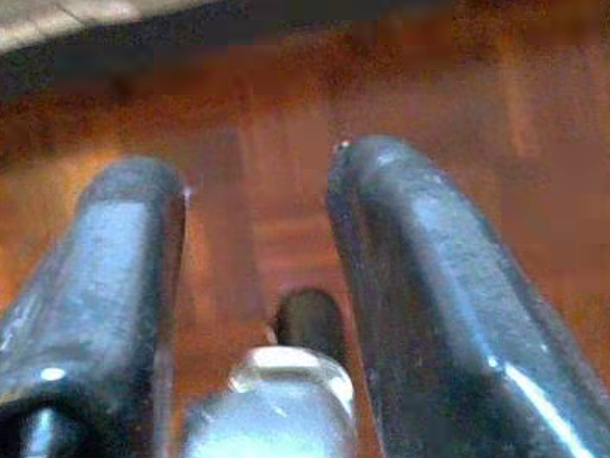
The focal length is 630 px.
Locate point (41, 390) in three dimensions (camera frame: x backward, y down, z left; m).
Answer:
(-0.058, 0.016, 0.026)

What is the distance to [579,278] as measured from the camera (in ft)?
2.209

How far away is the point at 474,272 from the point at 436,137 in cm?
63.0

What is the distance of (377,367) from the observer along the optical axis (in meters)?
0.081

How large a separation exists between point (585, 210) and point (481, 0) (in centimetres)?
24.4

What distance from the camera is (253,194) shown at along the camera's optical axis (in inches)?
26.54

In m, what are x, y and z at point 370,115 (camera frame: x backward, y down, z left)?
(-0.675, -0.120, -0.066)

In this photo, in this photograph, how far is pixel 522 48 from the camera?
67.8 centimetres

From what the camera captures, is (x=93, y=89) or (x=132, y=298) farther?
(x=93, y=89)

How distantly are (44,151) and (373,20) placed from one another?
386 millimetres

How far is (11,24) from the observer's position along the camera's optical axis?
46.5 cm

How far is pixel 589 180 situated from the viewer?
0.676 metres

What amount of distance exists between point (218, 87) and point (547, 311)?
0.644 m

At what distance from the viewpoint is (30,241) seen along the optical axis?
675 millimetres

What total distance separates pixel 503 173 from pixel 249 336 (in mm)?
320

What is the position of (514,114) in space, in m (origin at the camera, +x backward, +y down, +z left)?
(-0.676, -0.119, -0.216)

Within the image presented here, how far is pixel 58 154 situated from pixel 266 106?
0.780 ft

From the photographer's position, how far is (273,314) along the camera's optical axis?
671 millimetres

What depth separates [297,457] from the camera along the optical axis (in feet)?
0.625

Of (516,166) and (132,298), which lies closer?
(132,298)

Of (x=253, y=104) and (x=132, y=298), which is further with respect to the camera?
(x=253, y=104)
